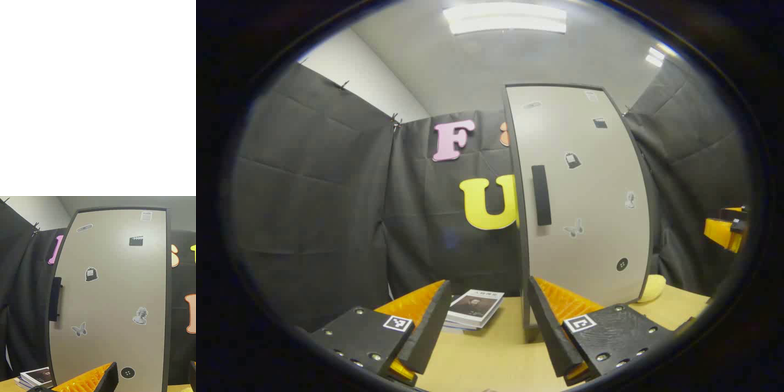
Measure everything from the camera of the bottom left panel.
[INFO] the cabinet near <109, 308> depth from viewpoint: 42 cm
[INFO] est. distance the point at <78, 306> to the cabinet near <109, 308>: 10 cm
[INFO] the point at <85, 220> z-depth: 54 cm
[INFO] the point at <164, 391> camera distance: 32 cm
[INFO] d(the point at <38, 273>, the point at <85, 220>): 79 cm
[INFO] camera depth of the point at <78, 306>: 45 cm
